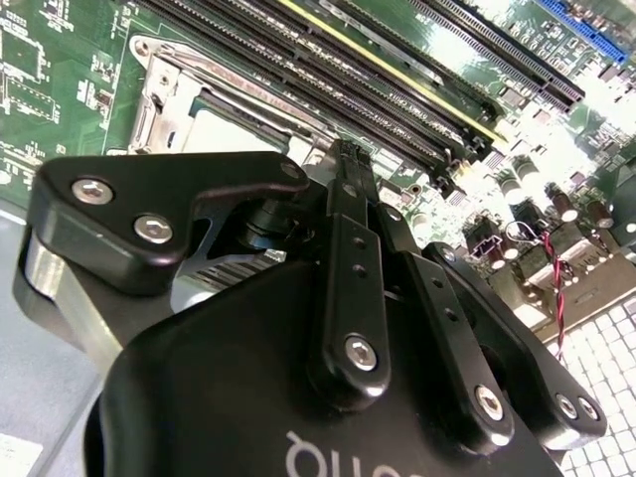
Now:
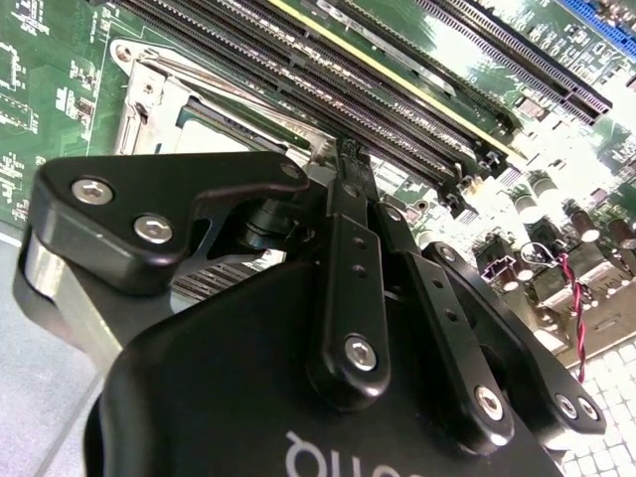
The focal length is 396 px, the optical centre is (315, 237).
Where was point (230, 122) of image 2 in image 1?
[238, 112]
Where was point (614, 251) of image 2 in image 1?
[593, 232]
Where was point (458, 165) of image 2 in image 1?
[448, 150]
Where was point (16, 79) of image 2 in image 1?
[41, 72]
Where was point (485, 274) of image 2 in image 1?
[474, 253]
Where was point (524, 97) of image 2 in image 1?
[506, 88]
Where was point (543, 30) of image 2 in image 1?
[522, 26]
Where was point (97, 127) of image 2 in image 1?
[115, 117]
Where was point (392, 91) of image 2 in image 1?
[386, 83]
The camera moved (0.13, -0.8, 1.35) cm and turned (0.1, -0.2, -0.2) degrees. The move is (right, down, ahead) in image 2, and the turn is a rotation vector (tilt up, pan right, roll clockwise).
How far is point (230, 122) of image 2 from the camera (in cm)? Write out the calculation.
Same point in image 1: (238, 112)
Lens distortion: small
Corrected for the turn = (238, 112) rotated by (-0.1, 0.2, 0.2) degrees = (240, 113)
Shift in x = 240 - 230 = 10 px
Pixels from centre = 240 - 315 = -75 px
Depth = (focal length × move right - pixels from centre × move ahead) / shift = (396 × 0.13 - (-75) × 1.35) / 10 = (51.48 - (-101.25)) / 10 = 152.73 / 10 = 15.3 cm
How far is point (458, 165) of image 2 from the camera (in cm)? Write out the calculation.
Same point in image 1: (448, 150)
Lens distortion: small
Corrected for the turn = (448, 150) rotated by (-0.1, 0.2, 0.2) degrees = (450, 151)
Shift in y = 151 - 165 = -14 px
Pixels from centre = 151 - 237 = -86 px
Depth = (focal length × move down - pixels from centre × move ahead) / shift = (396 × (-0.8) - (-86) × 1.35) / (-14) = (-316.8 - (-116.1)) / (-14) = -200.7 / (-14) = 14.3 cm
